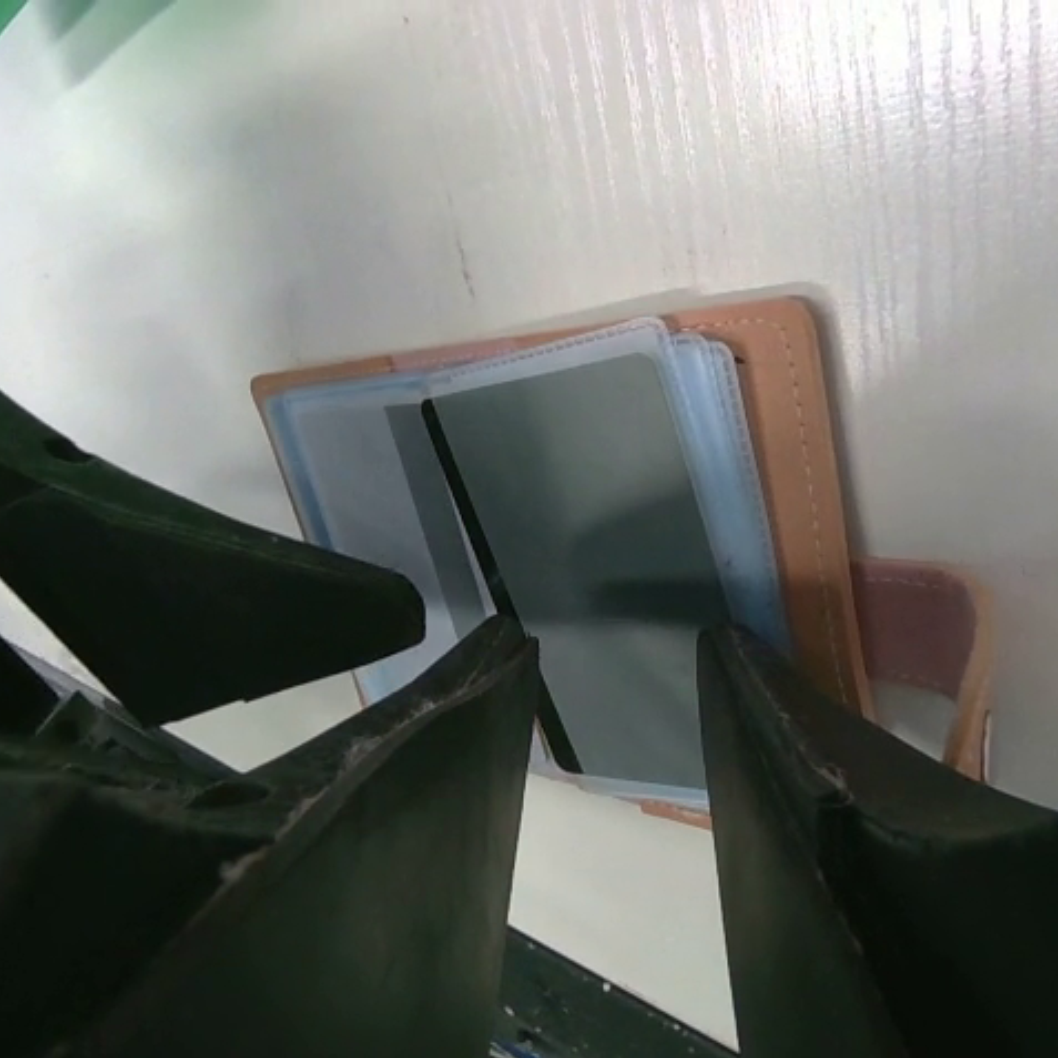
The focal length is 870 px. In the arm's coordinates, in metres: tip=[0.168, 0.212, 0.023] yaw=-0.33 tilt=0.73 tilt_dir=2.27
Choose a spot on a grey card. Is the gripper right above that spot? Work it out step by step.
Grey card: pixel (573, 466)
Where the gripper would land: (657, 605)
Offset right in the image ≈ -0.020 m
Offset up in the image ≈ 0.022 m
Image right, in the arm's axes = (cos(yaw), sin(yaw)) = (cos(-0.33), sin(-0.33)) = (0.946, -0.324)
Image up, in the arm's axes = (-sin(yaw), cos(yaw)) = (0.324, 0.946)
Move = offset right × image right + offset up × image up = -0.020 × (0.946, -0.324) + 0.022 × (0.324, 0.946) = (-0.012, 0.027) m
New position = tip + move = (0.168, 0.212) + (-0.012, 0.027) = (0.156, 0.239) m
Distance to move = √((-0.012)² + 0.027²) = 0.030 m
Lined up (within 0.02 m)? 0.030 ≥ 0.02, so no
